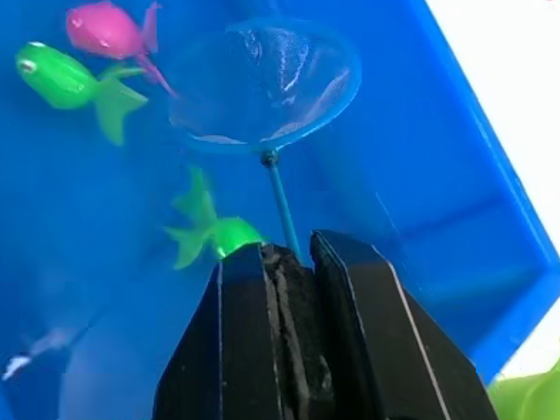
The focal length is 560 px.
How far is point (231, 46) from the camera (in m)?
0.200
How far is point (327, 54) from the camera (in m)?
0.195
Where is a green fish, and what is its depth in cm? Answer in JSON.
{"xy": [66, 84], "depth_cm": 18.3}
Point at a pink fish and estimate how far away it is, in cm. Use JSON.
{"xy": [103, 30], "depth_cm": 19.8}
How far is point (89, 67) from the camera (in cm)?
20.1
